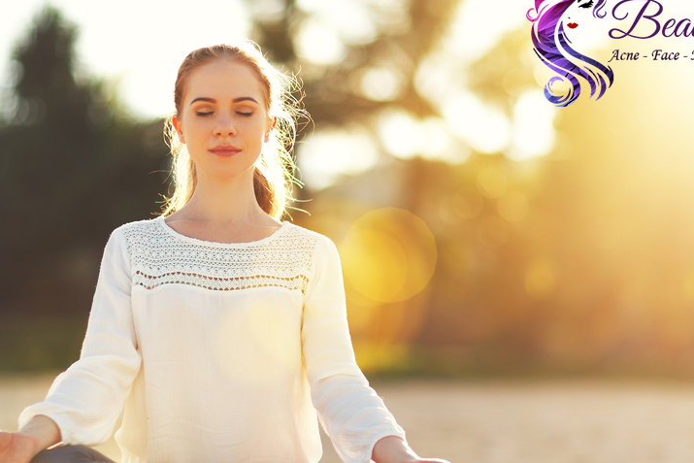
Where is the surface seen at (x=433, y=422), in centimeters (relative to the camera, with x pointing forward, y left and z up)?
(912, -90, -199)

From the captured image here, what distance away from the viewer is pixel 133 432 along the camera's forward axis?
8.97 feet

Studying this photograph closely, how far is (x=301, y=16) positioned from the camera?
18.0 meters

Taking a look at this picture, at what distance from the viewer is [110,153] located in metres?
16.1

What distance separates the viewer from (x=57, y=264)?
655 inches

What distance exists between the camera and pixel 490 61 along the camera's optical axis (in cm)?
1875

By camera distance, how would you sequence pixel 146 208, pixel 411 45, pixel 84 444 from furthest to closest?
pixel 411 45 → pixel 146 208 → pixel 84 444

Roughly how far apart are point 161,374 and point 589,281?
16054mm

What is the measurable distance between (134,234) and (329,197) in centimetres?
1643

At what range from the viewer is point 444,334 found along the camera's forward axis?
1975cm

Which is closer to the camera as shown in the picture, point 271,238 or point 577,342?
point 271,238

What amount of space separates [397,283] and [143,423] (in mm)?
19212

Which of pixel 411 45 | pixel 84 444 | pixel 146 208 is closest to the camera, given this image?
pixel 84 444

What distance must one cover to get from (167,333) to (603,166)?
1554 cm

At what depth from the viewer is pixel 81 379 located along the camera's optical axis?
251cm

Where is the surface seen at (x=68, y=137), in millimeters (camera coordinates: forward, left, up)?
(16084, 4977, 1678)

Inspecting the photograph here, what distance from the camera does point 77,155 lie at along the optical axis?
629 inches

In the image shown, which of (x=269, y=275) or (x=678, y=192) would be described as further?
(x=678, y=192)

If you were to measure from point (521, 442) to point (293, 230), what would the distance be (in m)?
5.79

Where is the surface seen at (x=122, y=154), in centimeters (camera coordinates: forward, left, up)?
(1625, 406, 138)

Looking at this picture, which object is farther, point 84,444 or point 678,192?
point 678,192

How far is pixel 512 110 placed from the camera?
18.9 meters

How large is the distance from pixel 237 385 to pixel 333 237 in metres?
16.6
